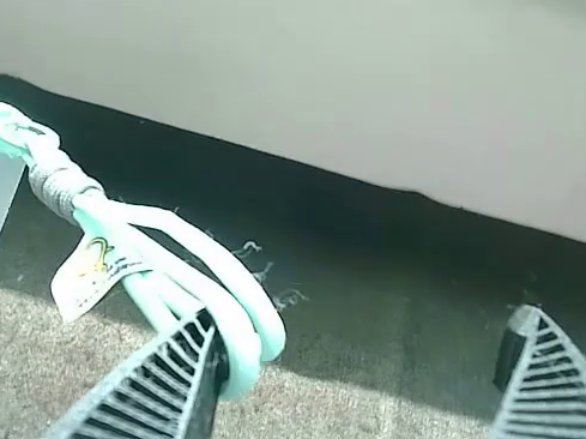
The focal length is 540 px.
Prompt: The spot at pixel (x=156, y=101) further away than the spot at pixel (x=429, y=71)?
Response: yes

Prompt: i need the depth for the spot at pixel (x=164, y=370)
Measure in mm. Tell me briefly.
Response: Somewhere near 101 mm.

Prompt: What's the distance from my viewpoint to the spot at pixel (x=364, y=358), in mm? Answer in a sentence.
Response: That's 430 mm.

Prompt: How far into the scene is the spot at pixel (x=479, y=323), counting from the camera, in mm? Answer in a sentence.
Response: I'd estimate 465 mm.

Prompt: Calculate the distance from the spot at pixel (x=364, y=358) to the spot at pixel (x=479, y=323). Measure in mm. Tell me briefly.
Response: About 108 mm, straight-line.

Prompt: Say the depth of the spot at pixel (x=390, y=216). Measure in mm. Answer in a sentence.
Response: It's about 524 mm away.

